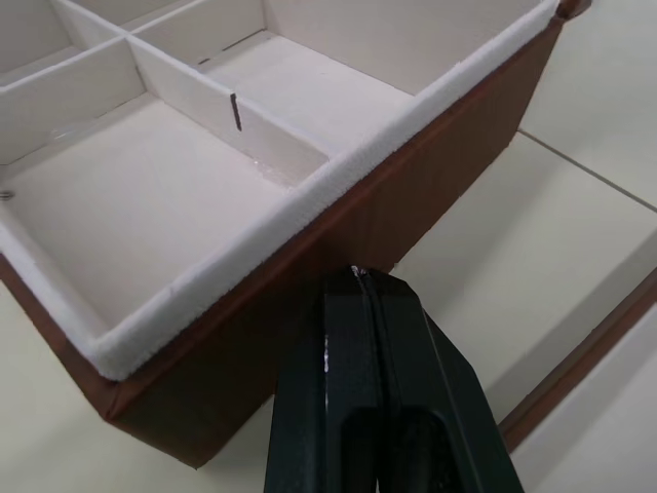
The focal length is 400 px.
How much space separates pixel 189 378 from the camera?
7.1 cm

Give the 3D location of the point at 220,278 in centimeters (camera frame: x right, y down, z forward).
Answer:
(-1.9, 0.6, 6.9)

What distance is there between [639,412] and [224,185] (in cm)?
14.5

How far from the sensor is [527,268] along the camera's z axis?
0.128 meters

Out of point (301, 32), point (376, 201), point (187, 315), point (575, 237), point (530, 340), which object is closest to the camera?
point (187, 315)

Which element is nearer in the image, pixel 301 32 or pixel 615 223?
pixel 615 223

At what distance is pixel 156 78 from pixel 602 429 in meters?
0.198

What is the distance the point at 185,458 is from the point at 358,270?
0.058 m

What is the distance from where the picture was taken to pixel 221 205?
0.480ft

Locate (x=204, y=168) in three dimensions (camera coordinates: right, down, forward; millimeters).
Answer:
(-49, -30, 158)

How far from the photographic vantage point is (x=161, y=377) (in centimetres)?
6.6

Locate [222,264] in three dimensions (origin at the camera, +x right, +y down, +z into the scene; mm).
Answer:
(-18, 3, 68)

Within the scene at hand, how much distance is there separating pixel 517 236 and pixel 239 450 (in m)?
0.109

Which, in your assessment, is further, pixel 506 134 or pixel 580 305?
pixel 506 134

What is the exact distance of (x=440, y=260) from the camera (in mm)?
131

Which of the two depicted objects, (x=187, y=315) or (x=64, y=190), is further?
(x=64, y=190)

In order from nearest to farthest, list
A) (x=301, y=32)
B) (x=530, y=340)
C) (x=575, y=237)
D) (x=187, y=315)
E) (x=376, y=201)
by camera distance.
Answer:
1. (x=187, y=315)
2. (x=376, y=201)
3. (x=530, y=340)
4. (x=575, y=237)
5. (x=301, y=32)

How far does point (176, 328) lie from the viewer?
67 millimetres

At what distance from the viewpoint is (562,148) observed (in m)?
0.163

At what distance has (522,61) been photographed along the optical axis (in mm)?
115

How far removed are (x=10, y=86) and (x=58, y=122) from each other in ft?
0.067

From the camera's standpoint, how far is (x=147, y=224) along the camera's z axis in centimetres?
14.3

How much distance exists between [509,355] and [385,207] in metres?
0.057
